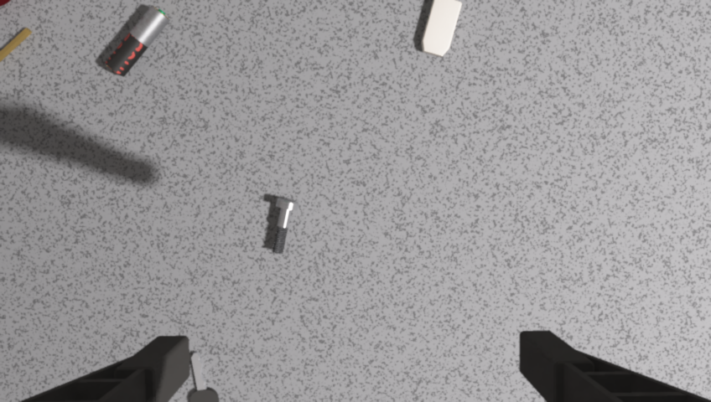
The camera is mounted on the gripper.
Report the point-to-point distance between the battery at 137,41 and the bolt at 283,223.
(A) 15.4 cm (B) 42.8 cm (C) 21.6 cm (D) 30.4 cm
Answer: A
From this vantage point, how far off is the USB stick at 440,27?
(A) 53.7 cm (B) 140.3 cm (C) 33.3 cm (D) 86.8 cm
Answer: C
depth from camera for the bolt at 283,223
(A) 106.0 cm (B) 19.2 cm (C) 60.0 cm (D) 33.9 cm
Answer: D
